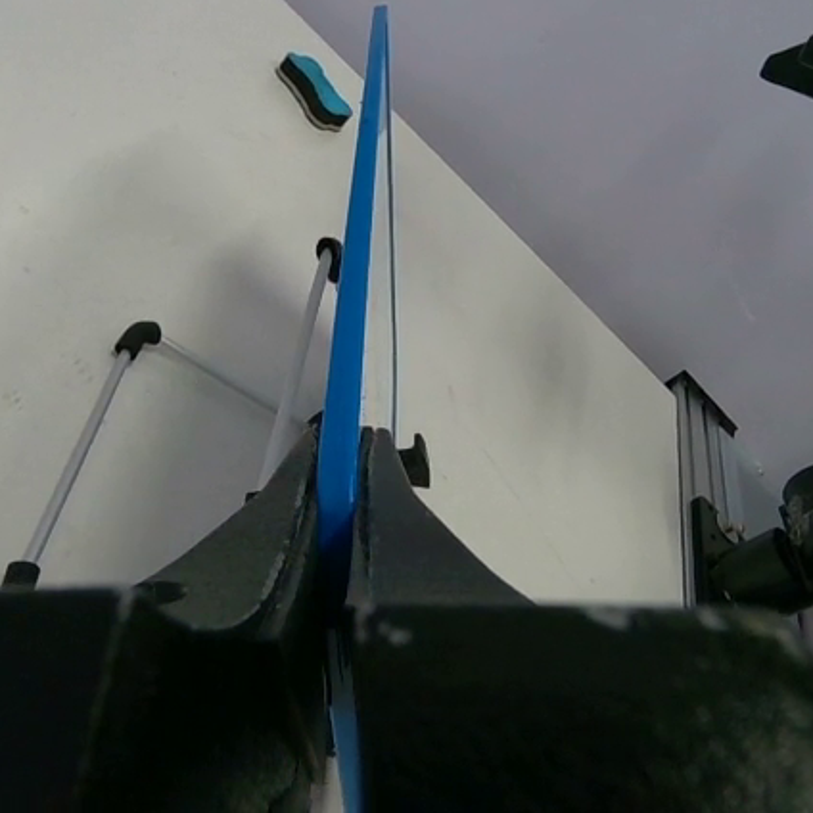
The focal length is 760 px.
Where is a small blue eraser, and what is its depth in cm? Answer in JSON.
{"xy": [326, 108], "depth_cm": 61.5}
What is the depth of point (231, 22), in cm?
63.0
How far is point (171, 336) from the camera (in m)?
0.374
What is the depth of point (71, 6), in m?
0.486
